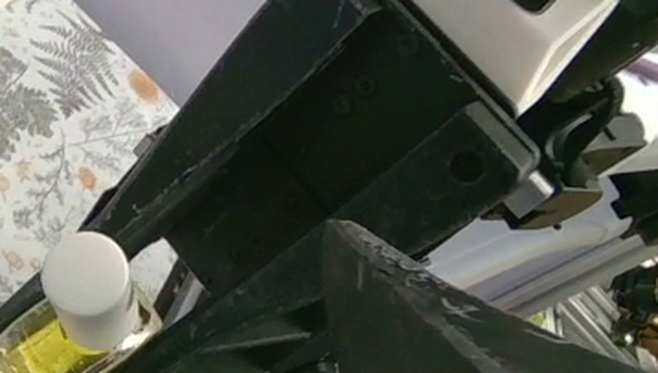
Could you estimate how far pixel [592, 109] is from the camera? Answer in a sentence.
The depth is 32.1 cm.
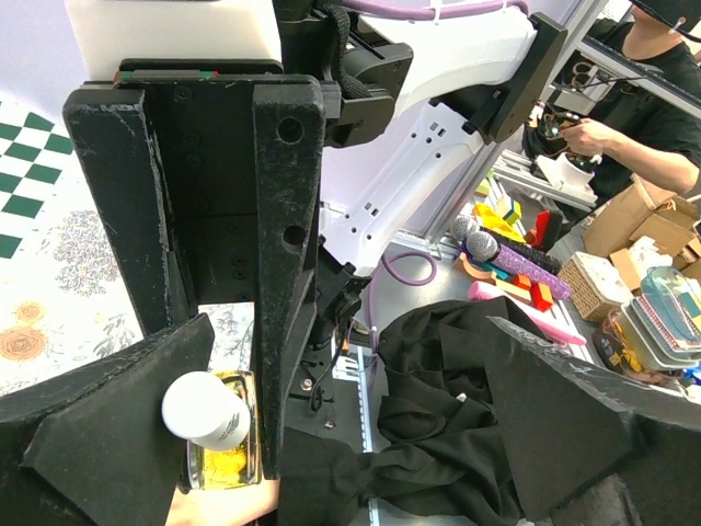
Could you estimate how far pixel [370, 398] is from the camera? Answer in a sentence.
The depth is 59.0 cm.
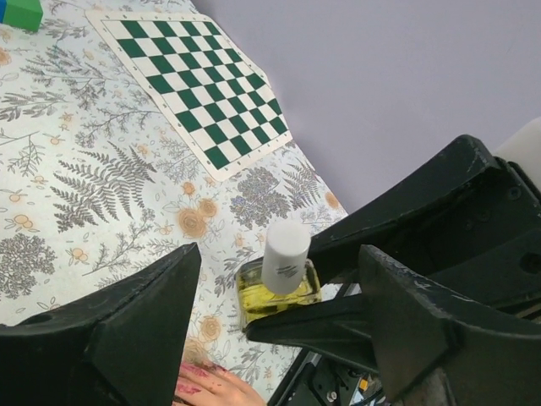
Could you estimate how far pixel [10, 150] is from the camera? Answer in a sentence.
The depth is 38.8 cm.
